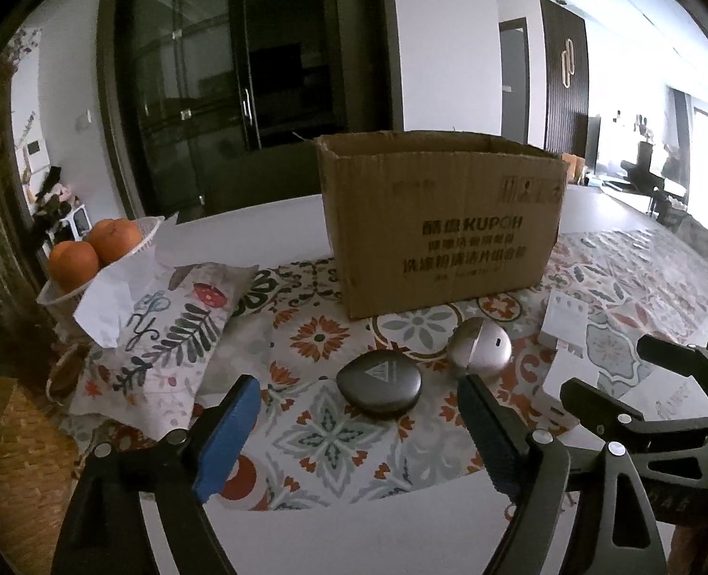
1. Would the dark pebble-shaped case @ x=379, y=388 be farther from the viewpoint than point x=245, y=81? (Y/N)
N
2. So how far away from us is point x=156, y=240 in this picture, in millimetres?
About 531 millimetres
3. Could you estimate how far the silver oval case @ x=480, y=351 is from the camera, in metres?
About 0.196 metres
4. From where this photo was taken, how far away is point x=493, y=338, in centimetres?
About 20.4 centimetres
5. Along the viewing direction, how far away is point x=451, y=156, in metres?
About 0.192 metres
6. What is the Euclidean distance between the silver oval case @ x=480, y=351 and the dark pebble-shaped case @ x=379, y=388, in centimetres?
About 8.0 centimetres
